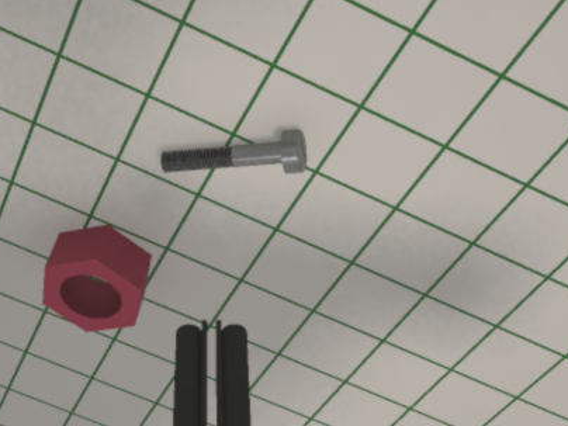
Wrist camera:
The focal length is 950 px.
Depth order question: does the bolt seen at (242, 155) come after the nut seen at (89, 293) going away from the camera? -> no
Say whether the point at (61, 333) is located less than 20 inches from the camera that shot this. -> yes
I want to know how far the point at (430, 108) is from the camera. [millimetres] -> That's 160 millimetres.
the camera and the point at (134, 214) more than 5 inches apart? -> yes
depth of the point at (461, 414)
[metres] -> I'd estimate 0.213 metres.
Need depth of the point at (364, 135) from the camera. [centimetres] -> Approximately 16.5 centimetres.
